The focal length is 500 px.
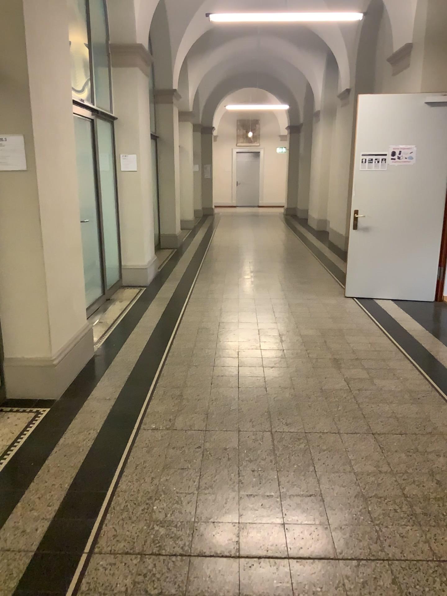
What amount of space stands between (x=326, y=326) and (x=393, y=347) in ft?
2.53

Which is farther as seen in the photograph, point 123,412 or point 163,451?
point 123,412

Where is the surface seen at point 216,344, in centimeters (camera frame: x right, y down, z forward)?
(-5, 48, 448)

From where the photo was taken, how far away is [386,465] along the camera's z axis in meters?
2.62

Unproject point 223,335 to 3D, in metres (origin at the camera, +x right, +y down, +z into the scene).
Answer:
(0.01, 0.42, 4.72)

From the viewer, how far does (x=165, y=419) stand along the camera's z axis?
10.3ft

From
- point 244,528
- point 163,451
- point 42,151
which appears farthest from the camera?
point 42,151

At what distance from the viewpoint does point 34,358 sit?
3.38 m

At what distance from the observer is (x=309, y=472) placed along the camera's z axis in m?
2.57

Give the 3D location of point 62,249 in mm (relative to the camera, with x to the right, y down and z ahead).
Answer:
(-1122, -297, 3479)

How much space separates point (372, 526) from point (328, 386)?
57.4 inches

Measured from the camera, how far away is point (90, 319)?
455 cm

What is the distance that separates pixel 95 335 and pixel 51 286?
1031 millimetres

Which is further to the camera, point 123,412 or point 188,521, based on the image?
point 123,412

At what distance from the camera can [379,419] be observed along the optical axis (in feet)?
10.2

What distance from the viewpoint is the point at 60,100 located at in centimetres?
327

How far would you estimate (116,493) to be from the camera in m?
2.39

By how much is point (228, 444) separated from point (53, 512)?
100 cm

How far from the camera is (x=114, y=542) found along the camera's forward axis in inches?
82.1

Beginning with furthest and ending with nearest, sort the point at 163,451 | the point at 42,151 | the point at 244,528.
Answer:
the point at 42,151, the point at 163,451, the point at 244,528

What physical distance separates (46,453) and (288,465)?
1327mm

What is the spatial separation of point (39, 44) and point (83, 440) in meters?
2.43
